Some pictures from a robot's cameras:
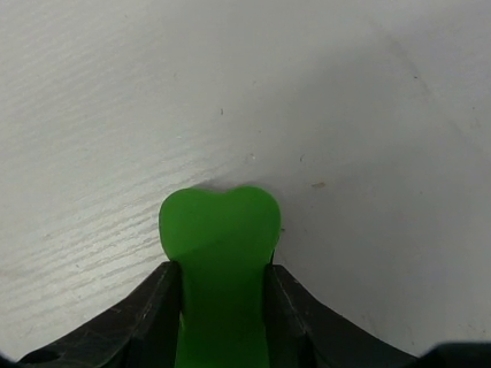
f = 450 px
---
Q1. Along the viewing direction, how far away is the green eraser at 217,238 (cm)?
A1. That's 14.1 cm.

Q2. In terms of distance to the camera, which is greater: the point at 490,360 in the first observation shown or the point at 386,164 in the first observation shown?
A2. Probably the point at 386,164 in the first observation shown.

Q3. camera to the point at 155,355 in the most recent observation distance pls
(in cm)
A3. The depth is 9.1 cm.

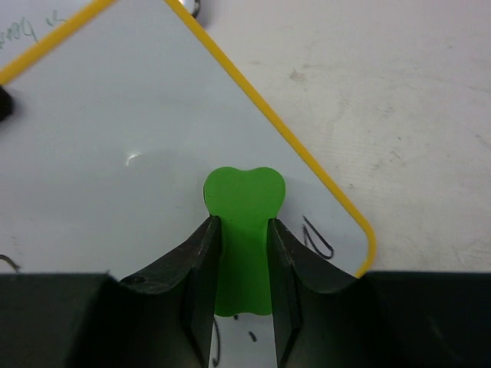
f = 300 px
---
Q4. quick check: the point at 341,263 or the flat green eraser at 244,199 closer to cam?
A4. The flat green eraser at 244,199, by the look of it.

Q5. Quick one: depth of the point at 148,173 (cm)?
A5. I'd estimate 14.2 cm.

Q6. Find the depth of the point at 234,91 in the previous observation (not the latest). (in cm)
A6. 15.8 cm or so.

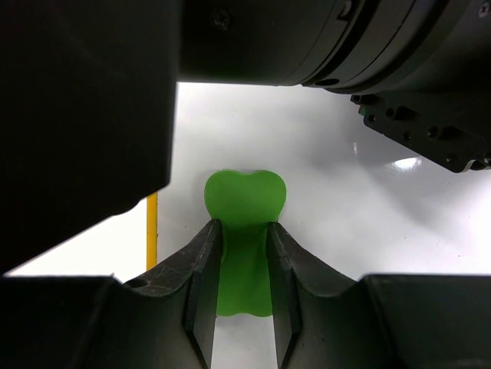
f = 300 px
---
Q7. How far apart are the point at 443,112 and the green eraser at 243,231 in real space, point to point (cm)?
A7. Close to 9.0 cm.

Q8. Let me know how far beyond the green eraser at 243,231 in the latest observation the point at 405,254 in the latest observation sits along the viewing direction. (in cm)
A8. 3.2 cm, approximately.

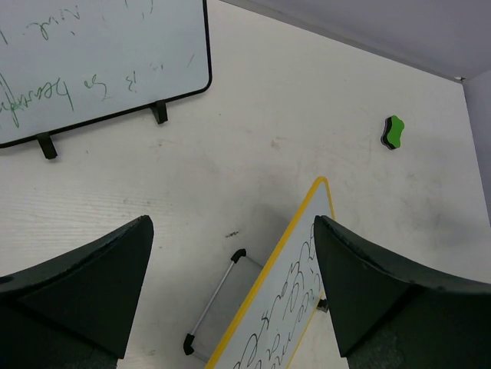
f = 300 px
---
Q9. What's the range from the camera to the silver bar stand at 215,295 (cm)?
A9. 42.4 cm or so.

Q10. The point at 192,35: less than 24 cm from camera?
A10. No.

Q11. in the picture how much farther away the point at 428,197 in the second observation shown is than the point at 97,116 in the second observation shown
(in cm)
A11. That's about 8.3 cm.

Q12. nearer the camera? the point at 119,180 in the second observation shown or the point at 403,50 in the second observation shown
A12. The point at 119,180 in the second observation shown is nearer the lens.

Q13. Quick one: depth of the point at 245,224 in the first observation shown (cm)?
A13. I'd estimate 14.2 cm.

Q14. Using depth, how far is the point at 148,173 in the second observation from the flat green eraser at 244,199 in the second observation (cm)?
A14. ~4.7 cm

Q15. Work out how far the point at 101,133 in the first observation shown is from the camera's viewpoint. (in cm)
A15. The camera is 16.0 cm from the point at 101,133 in the first observation shown.

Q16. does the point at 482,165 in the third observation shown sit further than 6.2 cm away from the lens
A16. Yes.

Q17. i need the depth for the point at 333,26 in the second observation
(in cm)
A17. Looks like 31.8 cm.

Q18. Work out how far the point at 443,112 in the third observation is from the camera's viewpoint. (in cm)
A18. I'd say 10.1 cm.

